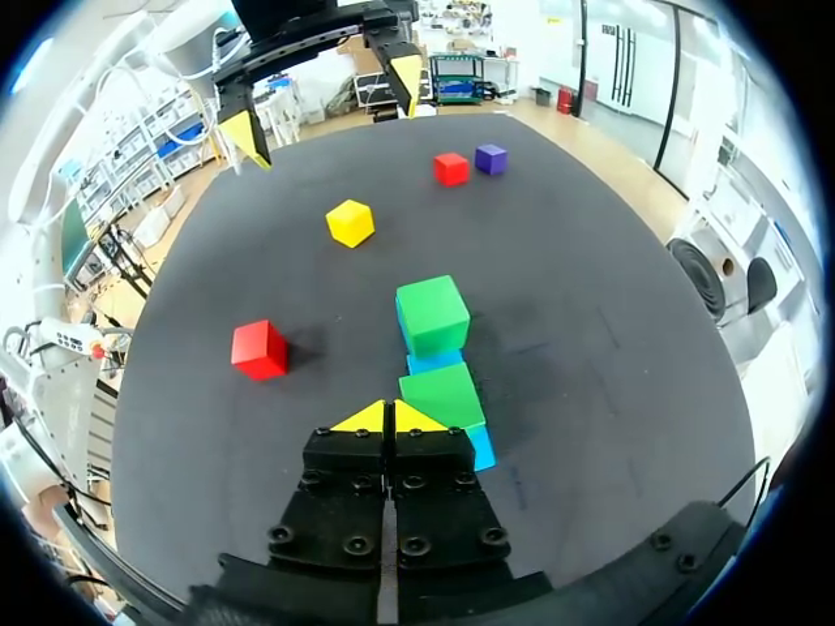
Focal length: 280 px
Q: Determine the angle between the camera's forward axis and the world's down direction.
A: 34 deg
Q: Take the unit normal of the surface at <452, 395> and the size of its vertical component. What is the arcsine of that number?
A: 88 deg
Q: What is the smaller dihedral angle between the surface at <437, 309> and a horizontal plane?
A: 2 deg
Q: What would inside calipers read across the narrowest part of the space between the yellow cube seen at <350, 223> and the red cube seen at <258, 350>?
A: 4 inches
